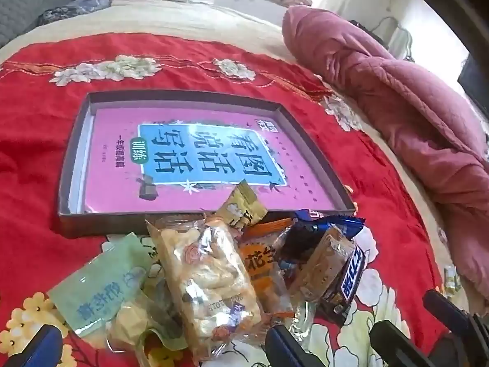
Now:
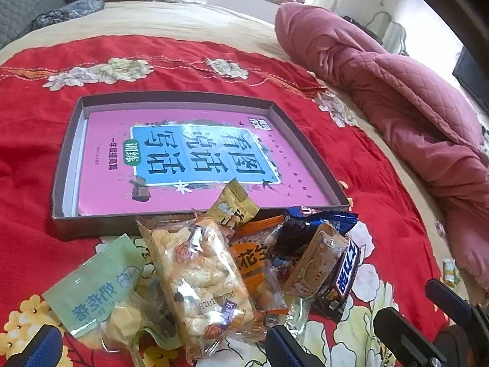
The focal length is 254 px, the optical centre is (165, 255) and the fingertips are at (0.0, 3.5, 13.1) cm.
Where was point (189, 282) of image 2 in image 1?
[198, 283]
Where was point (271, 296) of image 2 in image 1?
[277, 299]
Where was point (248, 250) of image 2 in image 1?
[256, 252]
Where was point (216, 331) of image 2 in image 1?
[224, 333]
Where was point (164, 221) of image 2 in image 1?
[173, 221]
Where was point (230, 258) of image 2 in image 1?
[239, 259]
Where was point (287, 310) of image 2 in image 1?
[293, 313]
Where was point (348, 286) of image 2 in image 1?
[352, 290]
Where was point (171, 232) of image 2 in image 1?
[180, 232]
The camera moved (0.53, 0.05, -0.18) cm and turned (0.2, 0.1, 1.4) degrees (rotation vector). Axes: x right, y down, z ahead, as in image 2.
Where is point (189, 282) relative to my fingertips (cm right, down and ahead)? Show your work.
In image 1: (198, 283)
Lens distortion: small
Without the rotation = (198, 283) rotated by (-0.2, -0.1, -1.4) degrees = (198, 283)
Parallax in x = 198 - 189 = 9 px, too small to triangulate
Depth ≈ 15.0 cm
Right of the camera = (x - centre x) * depth / focal length = (189 - 165) * 15.0 / 254 = 1.4 cm
Down from the camera = (y - centre y) * depth / focal length = (282 - 255) * 15.0 / 254 = 1.6 cm
Offset = (right, down, depth) - fingertips = (1.4, 1.6, 15.0) - (0.0, 3.5, 13.1) = (1.4, -1.9, 1.9) cm
Would the fingertips close on that exact spot? no
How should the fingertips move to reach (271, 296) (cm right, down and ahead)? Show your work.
In image 1: (277, 299)
Lens distortion: too large to triangulate
Depth ≈ 17.0 cm
Right of the camera ≈ 7.6 cm
Down from the camera ≈ 2.9 cm
Offset = (right, down, depth) - fingertips = (7.6, 2.9, 17.0) - (0.0, 3.5, 13.1) = (7.6, -0.6, 3.9) cm
Would the fingertips close on that exact spot? no
